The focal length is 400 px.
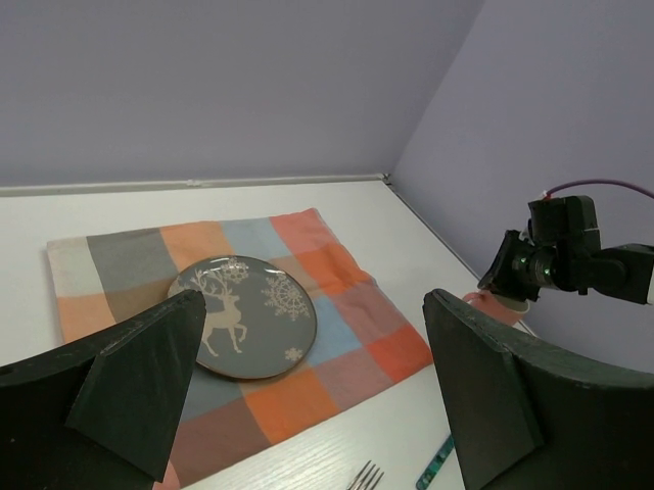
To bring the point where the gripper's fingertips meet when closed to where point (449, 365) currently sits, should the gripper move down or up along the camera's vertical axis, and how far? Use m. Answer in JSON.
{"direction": "down", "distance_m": 0.019}

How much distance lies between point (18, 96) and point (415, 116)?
78.7cm

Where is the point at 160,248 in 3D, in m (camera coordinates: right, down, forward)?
(-0.256, -0.003, 0.605)

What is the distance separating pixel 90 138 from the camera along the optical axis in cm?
62.3

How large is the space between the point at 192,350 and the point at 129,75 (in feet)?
1.944

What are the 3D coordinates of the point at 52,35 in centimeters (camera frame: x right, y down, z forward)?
(-35.5, -27.7, 50.7)

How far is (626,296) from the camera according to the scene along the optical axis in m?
0.435

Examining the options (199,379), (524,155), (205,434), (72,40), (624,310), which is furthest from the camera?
(524,155)

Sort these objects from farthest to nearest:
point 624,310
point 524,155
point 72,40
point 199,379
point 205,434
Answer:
point 524,155
point 624,310
point 72,40
point 199,379
point 205,434

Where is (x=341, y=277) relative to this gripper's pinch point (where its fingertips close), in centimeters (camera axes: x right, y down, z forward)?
(2.7, 3.0, 55.6)

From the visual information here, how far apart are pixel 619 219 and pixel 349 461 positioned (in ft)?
2.037

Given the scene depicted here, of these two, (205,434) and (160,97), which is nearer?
(205,434)

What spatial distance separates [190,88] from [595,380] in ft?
2.321

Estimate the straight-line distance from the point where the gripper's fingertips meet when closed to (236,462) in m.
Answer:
0.367

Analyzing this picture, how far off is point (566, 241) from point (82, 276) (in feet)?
2.054

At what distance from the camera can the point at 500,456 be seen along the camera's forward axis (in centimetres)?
8.7

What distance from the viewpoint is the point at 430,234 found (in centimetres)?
93.6

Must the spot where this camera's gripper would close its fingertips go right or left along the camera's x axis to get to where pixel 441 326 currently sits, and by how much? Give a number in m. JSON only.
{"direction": "right", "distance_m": 0.042}

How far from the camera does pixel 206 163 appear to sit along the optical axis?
2.532 feet

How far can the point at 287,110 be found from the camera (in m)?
0.780

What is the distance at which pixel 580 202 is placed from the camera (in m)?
0.484

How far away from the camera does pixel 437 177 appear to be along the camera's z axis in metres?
0.990

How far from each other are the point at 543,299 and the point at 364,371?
0.473m

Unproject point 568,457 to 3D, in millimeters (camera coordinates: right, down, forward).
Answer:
(39, 34, 64)

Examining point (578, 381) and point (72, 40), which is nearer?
point (578, 381)

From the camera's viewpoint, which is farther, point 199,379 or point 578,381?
point 199,379

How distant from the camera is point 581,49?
705mm
